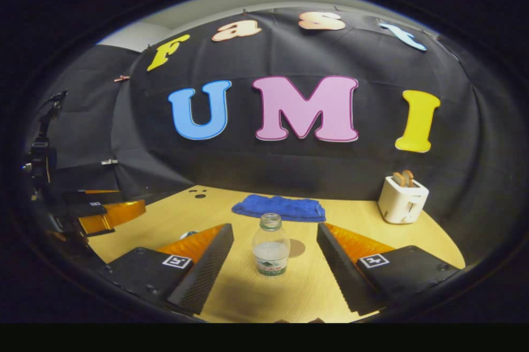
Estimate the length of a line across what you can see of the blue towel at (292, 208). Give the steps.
Physical size ≈ 35.3 cm
Edge pixels: (237, 203), (325, 212)
Size in pixels = √((325 − 237)² + (212 − 203)²) = 88 px
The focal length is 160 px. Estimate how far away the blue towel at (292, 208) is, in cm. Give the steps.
Distance from the camera = focal length × physical size / size in pixels = 160 × 35.3 / 88 = 64.2 cm
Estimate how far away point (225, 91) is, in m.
0.533
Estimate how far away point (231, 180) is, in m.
0.783
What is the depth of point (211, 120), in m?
0.608
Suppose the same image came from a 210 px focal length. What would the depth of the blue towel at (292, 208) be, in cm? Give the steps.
Distance from the camera = focal length × physical size / size in pixels = 210 × 35.3 / 88 = 84.2 cm
